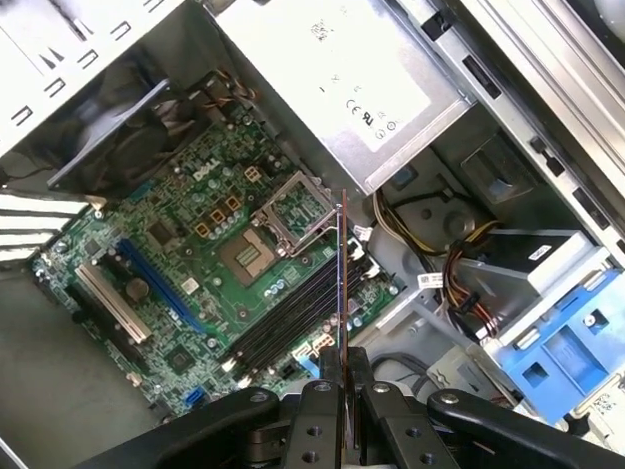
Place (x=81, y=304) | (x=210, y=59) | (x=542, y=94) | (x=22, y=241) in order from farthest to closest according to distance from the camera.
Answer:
(x=81, y=304) > (x=22, y=241) > (x=210, y=59) > (x=542, y=94)

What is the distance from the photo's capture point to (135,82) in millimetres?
223

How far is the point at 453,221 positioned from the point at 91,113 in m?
0.301

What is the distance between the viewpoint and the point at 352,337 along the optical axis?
369 millimetres

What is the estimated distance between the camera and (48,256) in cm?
36.1

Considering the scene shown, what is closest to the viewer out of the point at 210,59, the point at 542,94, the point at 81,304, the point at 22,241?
the point at 542,94

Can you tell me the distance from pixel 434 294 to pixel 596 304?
16.4 centimetres

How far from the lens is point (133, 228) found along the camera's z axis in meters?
0.361

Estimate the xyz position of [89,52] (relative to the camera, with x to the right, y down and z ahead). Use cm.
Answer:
(-11.3, -9.2, 20.0)

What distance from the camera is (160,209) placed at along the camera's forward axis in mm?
360

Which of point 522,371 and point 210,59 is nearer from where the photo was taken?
point 522,371

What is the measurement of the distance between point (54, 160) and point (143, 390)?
233 mm

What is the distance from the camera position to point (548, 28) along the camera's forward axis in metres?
0.369

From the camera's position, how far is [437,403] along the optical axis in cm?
10.5

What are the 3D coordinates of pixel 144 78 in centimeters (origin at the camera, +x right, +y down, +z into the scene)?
(-9.5, -8.9, 22.4)

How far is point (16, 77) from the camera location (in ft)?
1.206

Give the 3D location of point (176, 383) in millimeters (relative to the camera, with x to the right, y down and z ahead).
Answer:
(-126, 138, 363)

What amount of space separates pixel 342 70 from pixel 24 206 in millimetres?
246

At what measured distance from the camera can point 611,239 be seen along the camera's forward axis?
8.28 inches

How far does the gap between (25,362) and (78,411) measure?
5.3 cm

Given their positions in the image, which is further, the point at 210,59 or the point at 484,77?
the point at 210,59

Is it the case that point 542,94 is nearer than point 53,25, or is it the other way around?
point 542,94

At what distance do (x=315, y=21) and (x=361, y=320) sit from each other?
24.4 centimetres
